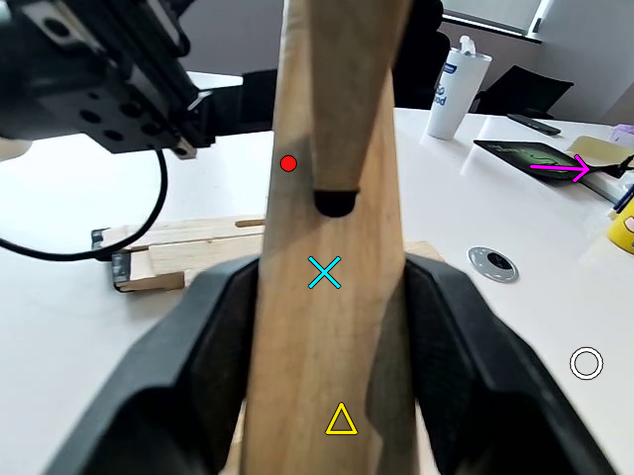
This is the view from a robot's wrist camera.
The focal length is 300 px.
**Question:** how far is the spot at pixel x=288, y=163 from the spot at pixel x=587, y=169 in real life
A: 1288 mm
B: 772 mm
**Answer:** B

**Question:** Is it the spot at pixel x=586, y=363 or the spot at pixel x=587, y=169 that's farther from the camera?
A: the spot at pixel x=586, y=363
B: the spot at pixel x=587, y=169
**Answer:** B

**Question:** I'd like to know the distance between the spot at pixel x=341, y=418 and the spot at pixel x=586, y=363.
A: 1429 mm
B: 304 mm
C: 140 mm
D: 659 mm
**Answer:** B

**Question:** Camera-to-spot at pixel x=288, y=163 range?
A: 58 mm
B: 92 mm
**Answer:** B

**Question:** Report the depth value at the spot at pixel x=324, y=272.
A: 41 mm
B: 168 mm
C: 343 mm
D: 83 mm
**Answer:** D

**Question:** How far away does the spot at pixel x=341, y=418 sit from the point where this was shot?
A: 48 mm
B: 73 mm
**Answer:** B

